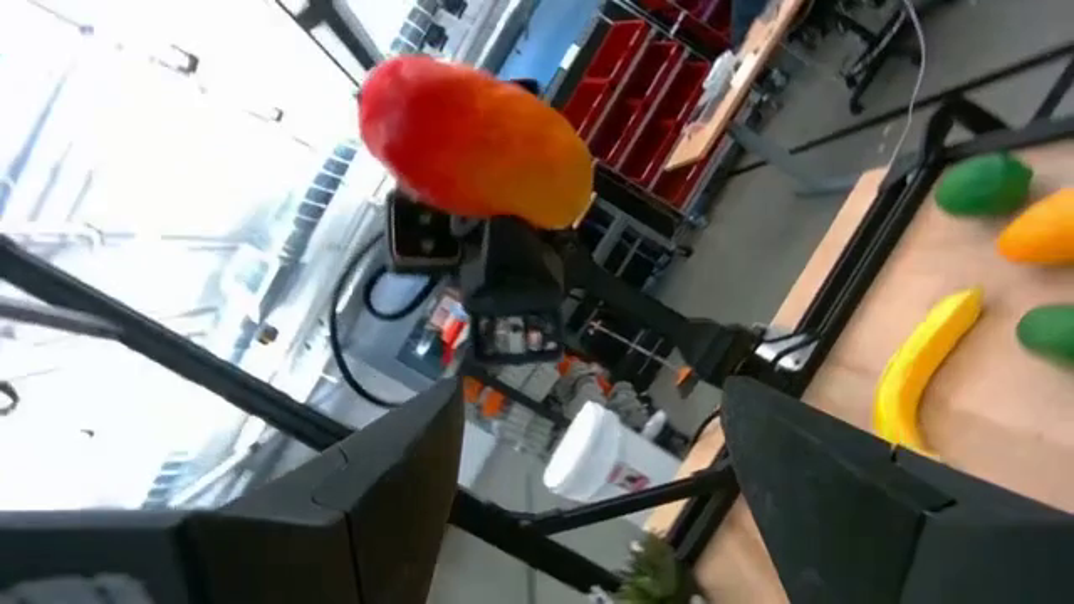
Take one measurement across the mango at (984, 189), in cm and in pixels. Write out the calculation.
Real size: about 6.1 cm
Edge pixels: (984, 156), (984, 215)
Size in pixels = 215 - 156 = 59 px
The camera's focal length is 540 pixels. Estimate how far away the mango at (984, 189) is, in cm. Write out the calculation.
Depth = focal length * real size / size in pixels = 540 * 6.1 / 59 = 55.8 cm
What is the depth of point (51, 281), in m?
0.667
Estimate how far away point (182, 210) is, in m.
3.130
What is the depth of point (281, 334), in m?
4.433
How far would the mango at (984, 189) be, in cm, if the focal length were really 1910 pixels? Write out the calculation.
Depth = focal length * real size / size in pixels = 1910 * 6.1 / 59 = 197.5 cm
